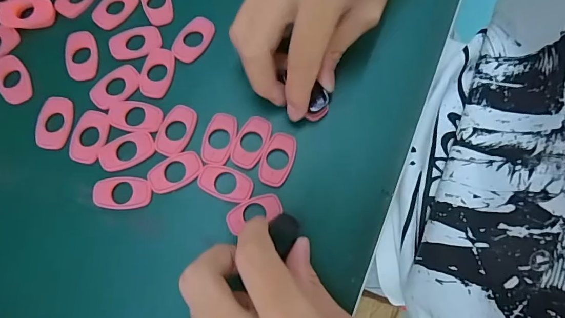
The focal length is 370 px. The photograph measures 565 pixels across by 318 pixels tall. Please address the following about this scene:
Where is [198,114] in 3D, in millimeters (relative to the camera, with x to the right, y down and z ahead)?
(-52, -27, 227)

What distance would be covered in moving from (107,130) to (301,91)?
0.393 ft

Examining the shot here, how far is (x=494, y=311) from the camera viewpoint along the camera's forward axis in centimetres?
27.4

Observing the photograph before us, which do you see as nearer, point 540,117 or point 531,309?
point 531,309

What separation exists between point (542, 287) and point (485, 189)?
0.300 ft

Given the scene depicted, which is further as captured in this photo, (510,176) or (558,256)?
(510,176)

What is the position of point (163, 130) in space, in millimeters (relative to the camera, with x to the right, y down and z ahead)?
(-72, -17, 224)

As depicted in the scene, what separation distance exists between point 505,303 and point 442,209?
8.8 centimetres

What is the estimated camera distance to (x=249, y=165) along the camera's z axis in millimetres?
220

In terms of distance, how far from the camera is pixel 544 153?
0.975 feet

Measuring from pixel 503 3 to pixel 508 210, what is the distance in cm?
20.1

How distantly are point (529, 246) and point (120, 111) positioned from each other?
30.3cm

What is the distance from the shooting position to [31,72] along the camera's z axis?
0.764 ft

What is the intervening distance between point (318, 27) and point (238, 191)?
0.326 ft

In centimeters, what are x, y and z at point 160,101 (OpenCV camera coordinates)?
(-7.6, -3.6, 22.9)

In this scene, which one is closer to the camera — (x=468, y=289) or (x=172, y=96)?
(x=172, y=96)

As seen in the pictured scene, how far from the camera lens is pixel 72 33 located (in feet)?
0.782

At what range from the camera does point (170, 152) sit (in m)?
0.221

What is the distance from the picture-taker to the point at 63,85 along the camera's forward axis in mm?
230

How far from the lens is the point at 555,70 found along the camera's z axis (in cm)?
30.6

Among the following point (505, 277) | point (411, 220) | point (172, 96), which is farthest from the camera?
point (411, 220)

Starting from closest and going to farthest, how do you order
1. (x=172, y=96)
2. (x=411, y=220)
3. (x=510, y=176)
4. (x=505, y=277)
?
(x=172, y=96), (x=505, y=277), (x=510, y=176), (x=411, y=220)

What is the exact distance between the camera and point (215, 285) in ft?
0.510
